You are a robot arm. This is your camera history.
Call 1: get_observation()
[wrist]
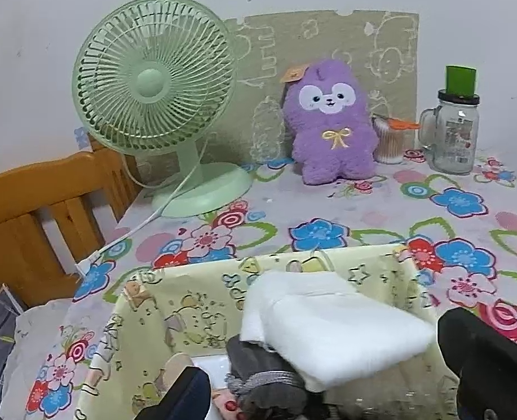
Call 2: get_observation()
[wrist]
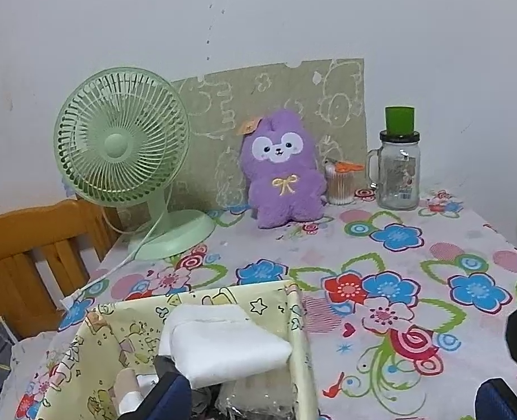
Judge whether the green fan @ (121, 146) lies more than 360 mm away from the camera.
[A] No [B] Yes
B
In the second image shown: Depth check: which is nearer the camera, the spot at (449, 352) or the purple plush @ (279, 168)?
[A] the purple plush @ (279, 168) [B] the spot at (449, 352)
B
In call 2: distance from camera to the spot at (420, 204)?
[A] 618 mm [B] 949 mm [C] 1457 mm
A
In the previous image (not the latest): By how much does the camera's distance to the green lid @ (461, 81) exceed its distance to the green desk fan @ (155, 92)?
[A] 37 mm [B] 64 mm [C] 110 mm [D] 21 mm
B
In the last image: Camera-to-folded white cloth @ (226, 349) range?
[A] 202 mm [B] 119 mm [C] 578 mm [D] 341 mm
A
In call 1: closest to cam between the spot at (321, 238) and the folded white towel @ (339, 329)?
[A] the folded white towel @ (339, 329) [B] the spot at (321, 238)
A
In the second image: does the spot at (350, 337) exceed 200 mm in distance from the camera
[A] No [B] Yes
B
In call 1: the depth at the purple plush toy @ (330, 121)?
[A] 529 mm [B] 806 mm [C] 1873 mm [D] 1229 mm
A
